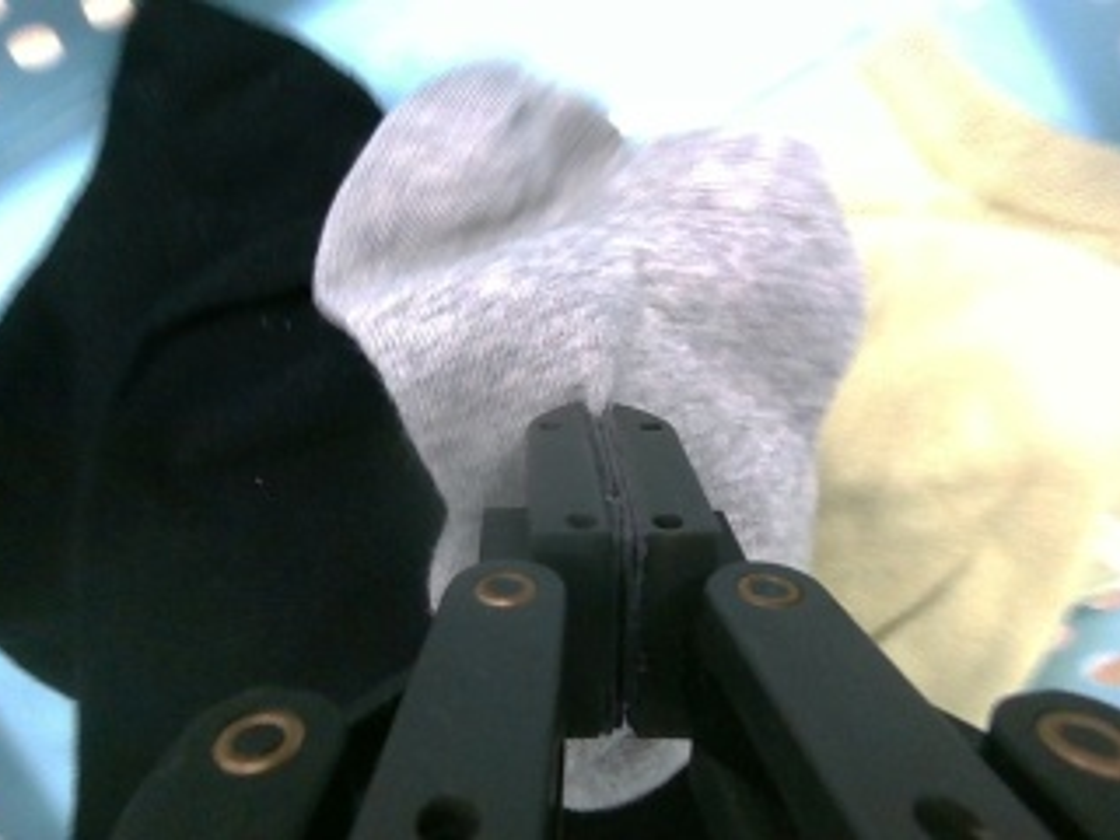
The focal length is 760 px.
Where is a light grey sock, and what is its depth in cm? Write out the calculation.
Position in the image: (561, 267)
Edge pixels: (359, 342), (857, 295)
Apparent size = √((857 − 359)² + (342 − 295)²) = 500 px
True size ≈ 7.6 cm
Distance = focal length × true size / apparent size = 760 × 7.6 / 500 = 11.6 cm
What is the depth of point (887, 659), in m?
0.062
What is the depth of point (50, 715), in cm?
15.9
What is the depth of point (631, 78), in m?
0.160
